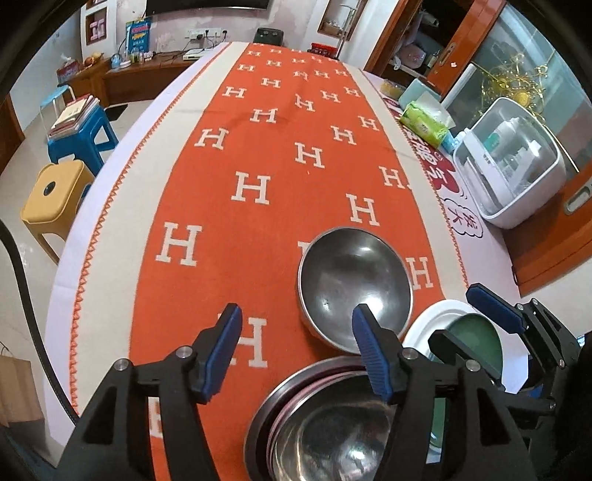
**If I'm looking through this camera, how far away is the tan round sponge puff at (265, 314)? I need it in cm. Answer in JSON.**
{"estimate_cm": null}

**Point to a desk. Answer in JSON.**
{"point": [111, 222]}

**What's the range from the camera to the spot at pixel (144, 115)? I need it in cm. Answer in JSON.**
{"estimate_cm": 28.2}

**Depth to the spot at pixel (365, 333), please. I need it in cm. Answer in JSON.**
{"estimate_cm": 9.6}

